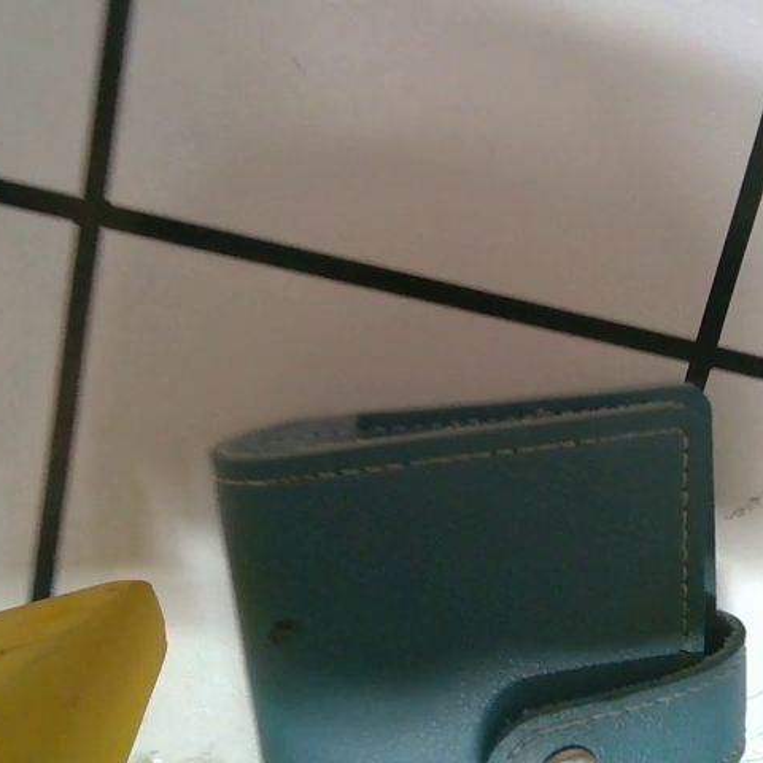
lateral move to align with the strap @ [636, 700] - right: 1.0 in
